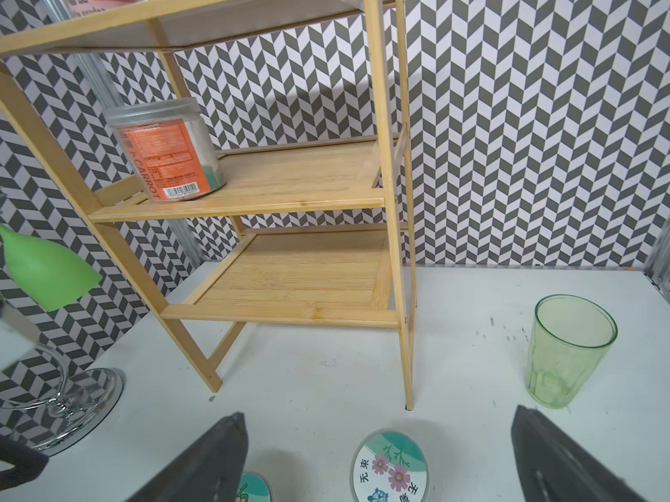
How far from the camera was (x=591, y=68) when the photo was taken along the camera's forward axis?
42.1 centimetres

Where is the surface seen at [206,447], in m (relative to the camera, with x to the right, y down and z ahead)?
(-0.034, 0.050, 0.077)

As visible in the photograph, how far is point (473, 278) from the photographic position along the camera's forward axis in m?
0.586

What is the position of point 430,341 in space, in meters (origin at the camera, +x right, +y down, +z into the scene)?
(0.174, 0.153, 0.484)

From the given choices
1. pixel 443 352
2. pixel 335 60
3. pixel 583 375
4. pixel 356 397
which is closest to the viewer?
pixel 583 375

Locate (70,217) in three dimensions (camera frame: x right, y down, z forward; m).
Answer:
(-0.569, -0.065, 0.678)

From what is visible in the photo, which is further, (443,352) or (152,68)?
(152,68)

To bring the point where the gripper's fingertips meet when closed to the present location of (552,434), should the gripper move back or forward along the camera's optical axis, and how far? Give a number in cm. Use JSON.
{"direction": "back", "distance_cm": 2.7}

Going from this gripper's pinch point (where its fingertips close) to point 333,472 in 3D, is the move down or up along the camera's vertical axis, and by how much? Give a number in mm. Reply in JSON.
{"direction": "down", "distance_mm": 208}

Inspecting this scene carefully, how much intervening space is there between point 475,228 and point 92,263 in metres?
0.884

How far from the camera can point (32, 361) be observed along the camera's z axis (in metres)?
0.622

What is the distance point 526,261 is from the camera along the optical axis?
602mm

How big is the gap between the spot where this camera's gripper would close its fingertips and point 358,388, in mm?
372

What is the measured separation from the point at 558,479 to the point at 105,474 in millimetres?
560

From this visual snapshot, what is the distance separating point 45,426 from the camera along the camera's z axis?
477 millimetres

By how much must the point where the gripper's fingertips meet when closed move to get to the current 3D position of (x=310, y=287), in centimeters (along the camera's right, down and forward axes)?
(-4.0, -0.7, 29.1)

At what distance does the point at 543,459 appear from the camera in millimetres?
64

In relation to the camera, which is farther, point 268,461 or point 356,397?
point 356,397

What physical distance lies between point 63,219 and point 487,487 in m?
0.896

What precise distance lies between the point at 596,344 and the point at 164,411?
0.627m

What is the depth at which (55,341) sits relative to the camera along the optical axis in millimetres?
651

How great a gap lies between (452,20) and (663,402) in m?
0.613

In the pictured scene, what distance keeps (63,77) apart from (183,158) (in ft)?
1.963

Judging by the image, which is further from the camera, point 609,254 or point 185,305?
point 609,254

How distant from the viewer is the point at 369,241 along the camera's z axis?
1.503 ft

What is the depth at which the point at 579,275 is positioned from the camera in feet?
1.795

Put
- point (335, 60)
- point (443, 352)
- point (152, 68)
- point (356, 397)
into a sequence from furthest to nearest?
point (152, 68)
point (335, 60)
point (443, 352)
point (356, 397)
